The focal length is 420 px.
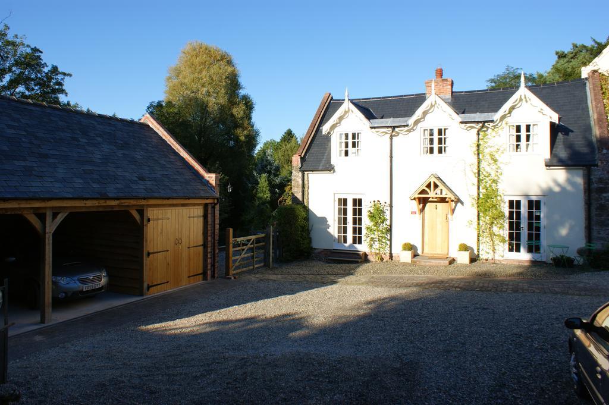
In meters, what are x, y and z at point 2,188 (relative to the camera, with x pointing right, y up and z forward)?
(-6.15, 0.28, 8.62)

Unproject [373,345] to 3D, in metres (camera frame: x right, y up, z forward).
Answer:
(1.25, -2.59, 7.69)

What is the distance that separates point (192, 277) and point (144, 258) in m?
2.52

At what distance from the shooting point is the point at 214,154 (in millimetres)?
36188

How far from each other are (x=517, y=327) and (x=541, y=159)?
34.5 feet

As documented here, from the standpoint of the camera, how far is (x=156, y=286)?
42.4 ft

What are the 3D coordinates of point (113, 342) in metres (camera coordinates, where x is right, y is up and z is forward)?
(-3.74, -2.75, 8.30)

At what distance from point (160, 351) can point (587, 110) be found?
1862 cm

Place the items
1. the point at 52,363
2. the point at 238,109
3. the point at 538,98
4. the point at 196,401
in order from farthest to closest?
the point at 238,109 > the point at 538,98 > the point at 52,363 > the point at 196,401

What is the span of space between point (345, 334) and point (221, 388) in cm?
340

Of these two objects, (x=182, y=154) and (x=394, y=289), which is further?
(x=182, y=154)

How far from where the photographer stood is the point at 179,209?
45.0 ft

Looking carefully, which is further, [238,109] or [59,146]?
[238,109]

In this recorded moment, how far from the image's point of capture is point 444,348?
24.5 ft

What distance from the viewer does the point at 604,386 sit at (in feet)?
14.1

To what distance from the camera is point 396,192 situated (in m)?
19.1

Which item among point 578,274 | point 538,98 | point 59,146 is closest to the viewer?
point 59,146

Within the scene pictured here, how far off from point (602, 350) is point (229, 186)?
1104 inches

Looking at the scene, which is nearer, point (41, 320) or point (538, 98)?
point (41, 320)

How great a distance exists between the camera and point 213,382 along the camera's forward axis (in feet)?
19.4

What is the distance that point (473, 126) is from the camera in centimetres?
1789

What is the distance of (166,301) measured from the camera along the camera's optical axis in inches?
475

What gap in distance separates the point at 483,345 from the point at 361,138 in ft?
44.0
